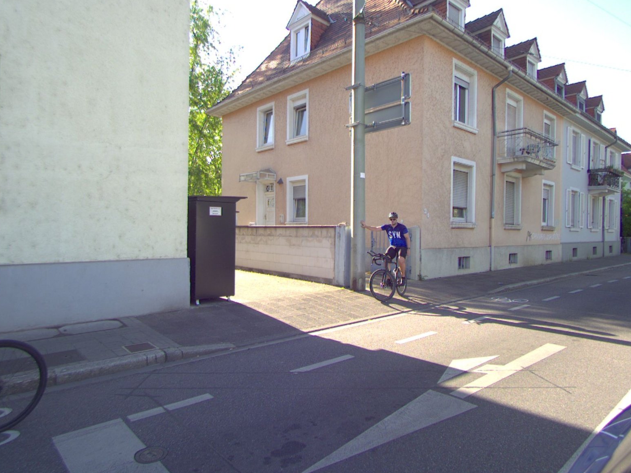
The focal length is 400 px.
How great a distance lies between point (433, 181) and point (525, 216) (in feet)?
23.8

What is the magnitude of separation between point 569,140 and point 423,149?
44.5ft

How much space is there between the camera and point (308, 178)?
15.9m

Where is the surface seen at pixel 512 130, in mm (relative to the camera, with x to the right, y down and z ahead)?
(8157, -4251, 17321)

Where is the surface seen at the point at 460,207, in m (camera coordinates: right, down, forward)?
(5.18, -1.01, 14.90)

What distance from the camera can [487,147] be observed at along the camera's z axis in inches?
599

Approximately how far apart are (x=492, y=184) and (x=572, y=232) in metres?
9.62

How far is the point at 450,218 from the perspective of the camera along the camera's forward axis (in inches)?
529

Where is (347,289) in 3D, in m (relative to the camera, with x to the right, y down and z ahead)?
(0.72, 1.18, 9.42)

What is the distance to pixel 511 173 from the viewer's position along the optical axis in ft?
55.8

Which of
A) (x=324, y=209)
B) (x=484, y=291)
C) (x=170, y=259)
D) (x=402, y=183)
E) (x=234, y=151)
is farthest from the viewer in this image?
(x=234, y=151)

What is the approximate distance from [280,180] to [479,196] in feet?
25.3

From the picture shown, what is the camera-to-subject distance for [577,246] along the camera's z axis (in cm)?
2331

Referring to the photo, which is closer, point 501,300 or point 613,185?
point 501,300

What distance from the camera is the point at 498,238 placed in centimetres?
1598

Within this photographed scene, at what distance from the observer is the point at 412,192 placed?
12.6 metres

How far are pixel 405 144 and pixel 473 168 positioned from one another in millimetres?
3409

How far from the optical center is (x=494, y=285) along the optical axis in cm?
1161

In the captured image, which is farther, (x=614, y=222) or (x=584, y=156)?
(x=614, y=222)

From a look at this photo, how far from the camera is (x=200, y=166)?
29.0 m

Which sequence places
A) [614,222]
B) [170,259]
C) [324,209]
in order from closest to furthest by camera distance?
[170,259] → [324,209] → [614,222]

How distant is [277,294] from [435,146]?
7370mm

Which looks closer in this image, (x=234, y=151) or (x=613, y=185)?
(x=234, y=151)
